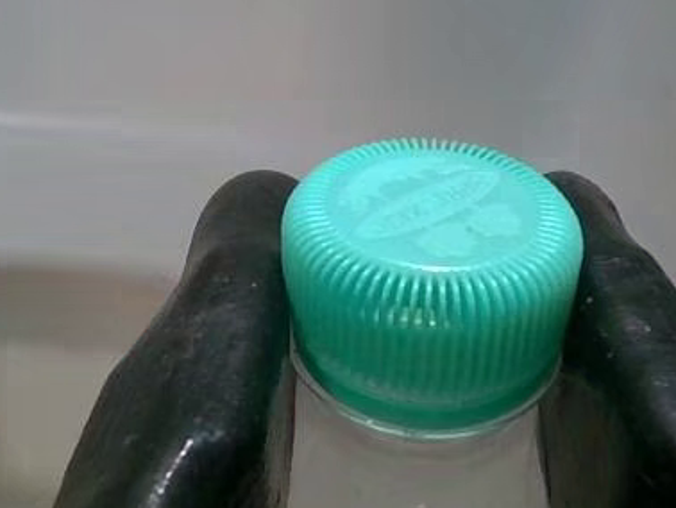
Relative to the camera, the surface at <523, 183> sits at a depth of 8.0 cm.
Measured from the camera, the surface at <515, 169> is 8.3 cm away.
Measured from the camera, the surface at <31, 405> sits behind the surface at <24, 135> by 11.8 cm.
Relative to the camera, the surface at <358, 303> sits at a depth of 6.8 cm.
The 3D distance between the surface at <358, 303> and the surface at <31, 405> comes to 32.3 cm.
